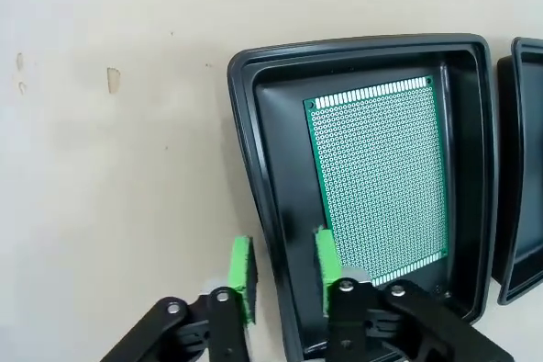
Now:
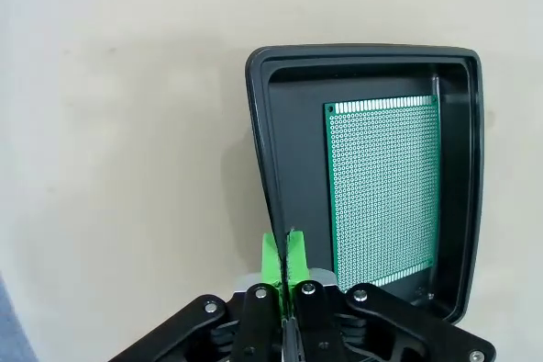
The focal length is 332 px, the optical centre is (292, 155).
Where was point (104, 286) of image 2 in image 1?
out of view
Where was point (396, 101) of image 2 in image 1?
moved
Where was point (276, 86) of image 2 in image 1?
moved
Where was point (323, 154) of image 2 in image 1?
moved
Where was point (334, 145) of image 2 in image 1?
moved
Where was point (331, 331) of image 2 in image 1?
on the gripper
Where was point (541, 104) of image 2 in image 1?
[231, 36]
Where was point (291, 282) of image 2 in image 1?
on the gripper
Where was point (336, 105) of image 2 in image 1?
moved
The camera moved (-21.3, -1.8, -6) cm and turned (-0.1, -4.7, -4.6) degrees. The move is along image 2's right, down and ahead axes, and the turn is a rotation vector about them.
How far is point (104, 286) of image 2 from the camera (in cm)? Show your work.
Same point in image 1: out of view, so can't triangulate
Depth by eye ≈ 18.0 cm
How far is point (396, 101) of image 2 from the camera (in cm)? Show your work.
Same point in image 1: it moved, so can't triangulate
Depth by eye ≈ 17.2 cm
